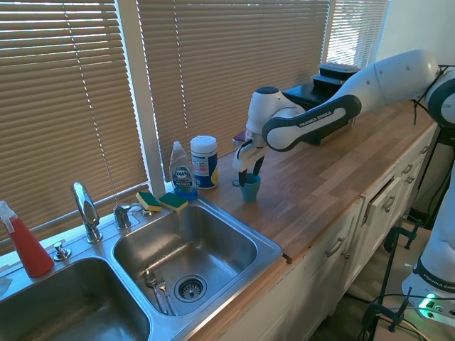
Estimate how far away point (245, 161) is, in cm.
91.6
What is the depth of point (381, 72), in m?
0.652
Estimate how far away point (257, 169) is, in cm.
105.9
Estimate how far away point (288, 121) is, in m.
0.744
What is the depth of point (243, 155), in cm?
88.9
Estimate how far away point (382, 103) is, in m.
0.683
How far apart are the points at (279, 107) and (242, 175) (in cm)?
26.9
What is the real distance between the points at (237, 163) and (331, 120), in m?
0.318
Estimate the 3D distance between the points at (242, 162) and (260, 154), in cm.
10.9
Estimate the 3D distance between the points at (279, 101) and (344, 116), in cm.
20.0
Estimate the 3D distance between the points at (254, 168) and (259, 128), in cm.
22.6
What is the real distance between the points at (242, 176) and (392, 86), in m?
0.511
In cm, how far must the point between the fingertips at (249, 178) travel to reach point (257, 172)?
4.1
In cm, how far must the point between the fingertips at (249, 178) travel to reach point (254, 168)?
4.5
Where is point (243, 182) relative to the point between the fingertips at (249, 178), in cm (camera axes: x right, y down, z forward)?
-2.3, 1.4, -4.7
